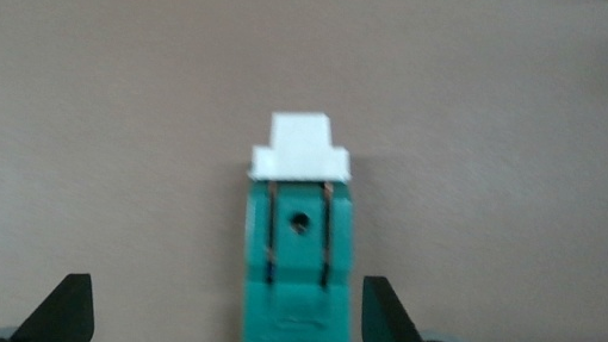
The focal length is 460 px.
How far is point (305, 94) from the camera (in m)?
0.25
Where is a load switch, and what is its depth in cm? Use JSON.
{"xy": [298, 315], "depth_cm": 18.3}
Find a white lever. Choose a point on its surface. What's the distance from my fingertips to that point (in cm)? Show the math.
Where the fingertips would meet: at (227, 302), depth ≈ 16.4 cm
White lever: at (301, 150), depth ≈ 18.7 cm
Ahead = object depth − fingertip depth = 18.7 − 16.4 = 2.3 cm
Right of the fingertips ≈ 2.8 cm
Down from the fingertips ≈ -5.3 cm
Distance = √(ahead² + right² + down²) = √(2.3² + 2.8² + (-5.3)²) = 6.4 cm
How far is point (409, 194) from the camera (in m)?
0.23
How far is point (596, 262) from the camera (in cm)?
21.6
